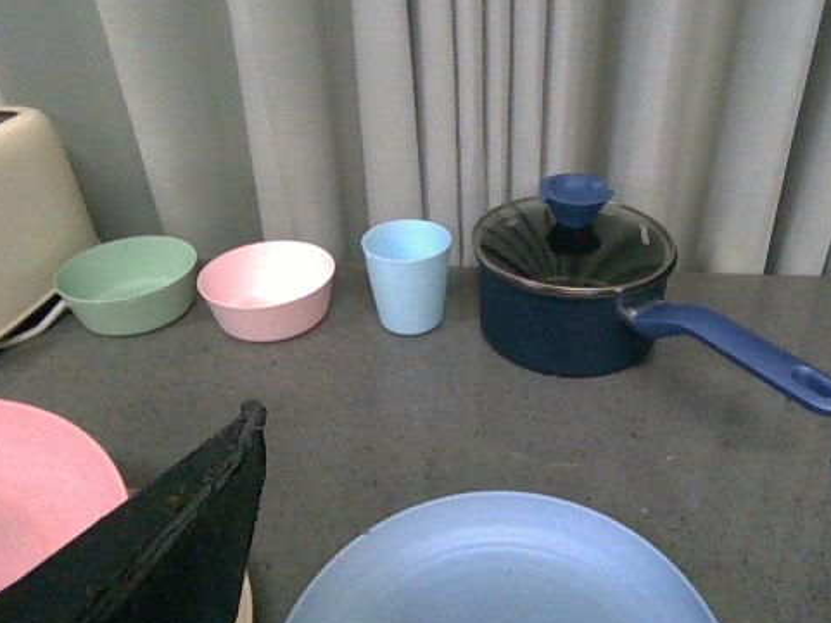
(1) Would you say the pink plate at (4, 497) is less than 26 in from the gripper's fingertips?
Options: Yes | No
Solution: Yes
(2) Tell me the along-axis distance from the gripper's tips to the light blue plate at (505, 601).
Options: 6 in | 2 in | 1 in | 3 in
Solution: 6 in
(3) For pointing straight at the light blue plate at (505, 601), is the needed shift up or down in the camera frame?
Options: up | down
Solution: down
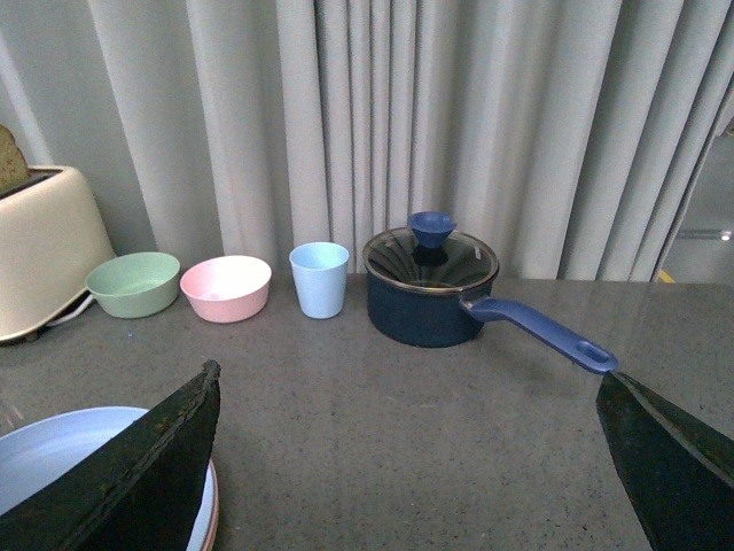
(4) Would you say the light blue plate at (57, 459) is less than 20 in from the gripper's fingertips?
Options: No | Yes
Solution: Yes
